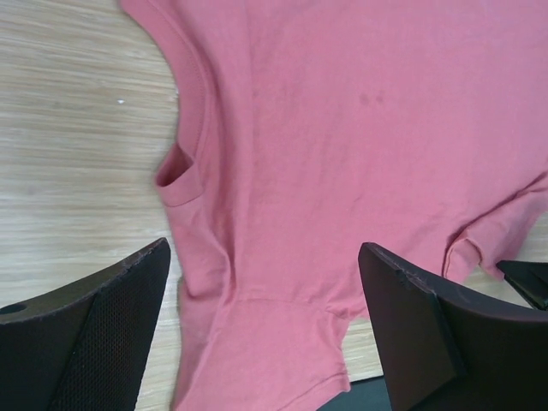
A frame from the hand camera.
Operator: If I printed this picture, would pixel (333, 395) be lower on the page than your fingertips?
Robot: yes
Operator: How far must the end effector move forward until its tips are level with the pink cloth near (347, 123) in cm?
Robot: 21.8
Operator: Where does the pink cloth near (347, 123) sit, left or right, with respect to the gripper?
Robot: right
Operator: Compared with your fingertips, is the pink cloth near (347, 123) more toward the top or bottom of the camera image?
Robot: top
